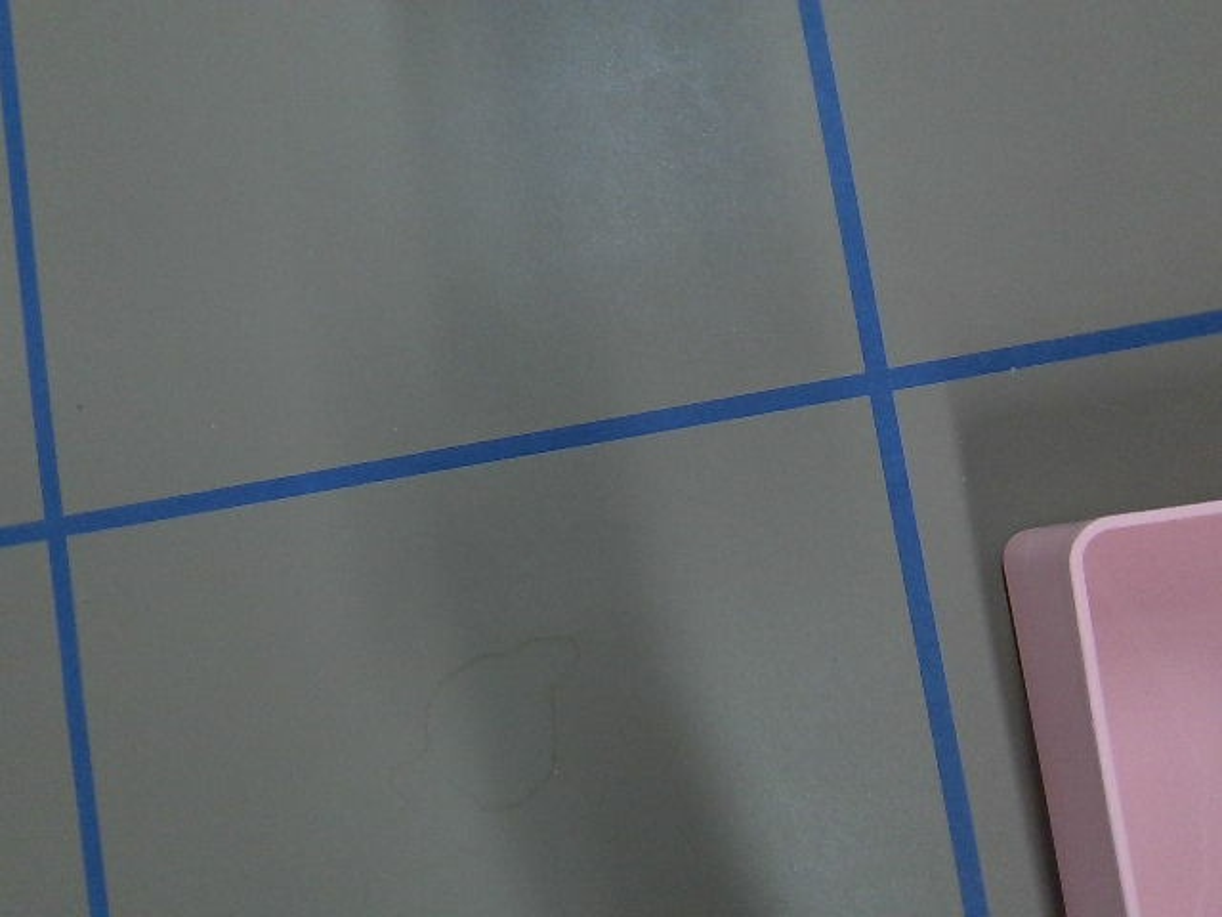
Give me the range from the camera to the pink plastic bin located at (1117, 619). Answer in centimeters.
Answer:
about 37.4 cm
